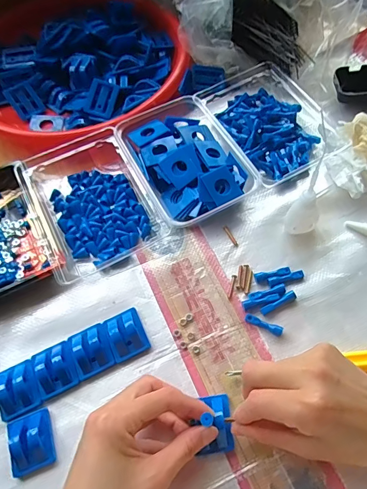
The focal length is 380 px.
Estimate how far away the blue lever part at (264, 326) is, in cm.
36.1
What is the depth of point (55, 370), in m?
0.338
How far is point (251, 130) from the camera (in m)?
0.451
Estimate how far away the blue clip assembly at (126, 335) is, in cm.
35.8
